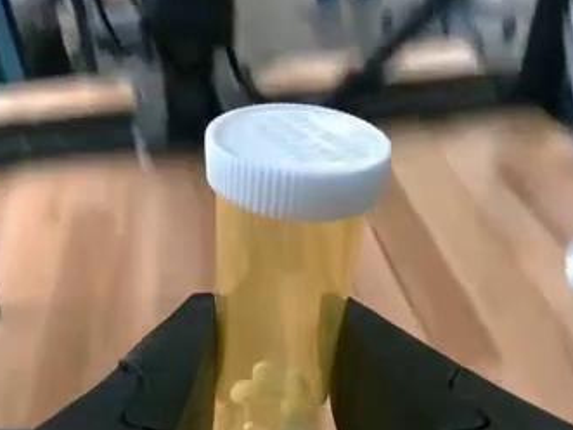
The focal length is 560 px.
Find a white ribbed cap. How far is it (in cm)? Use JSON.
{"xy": [296, 156], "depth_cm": 7.7}
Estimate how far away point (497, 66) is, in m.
0.62
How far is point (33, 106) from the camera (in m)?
0.65
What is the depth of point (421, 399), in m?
0.07
